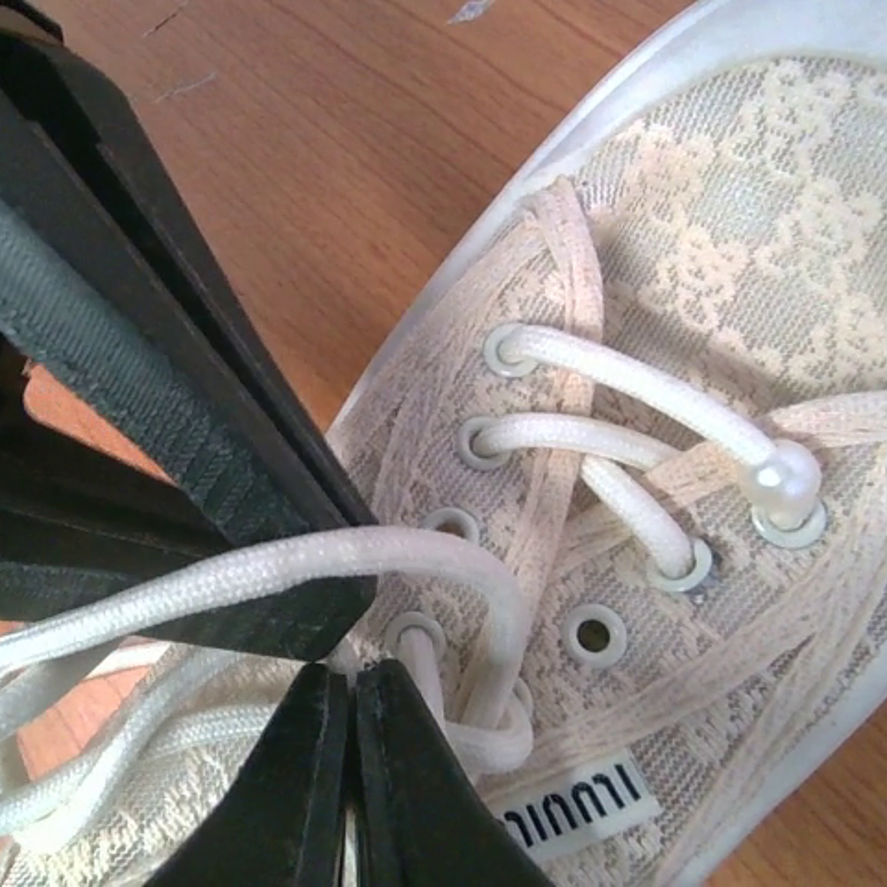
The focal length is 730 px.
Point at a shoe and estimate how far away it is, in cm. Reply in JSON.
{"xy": [651, 398], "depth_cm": 9.5}
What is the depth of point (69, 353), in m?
0.07
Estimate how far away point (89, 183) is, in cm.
8.8
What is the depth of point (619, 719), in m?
0.09
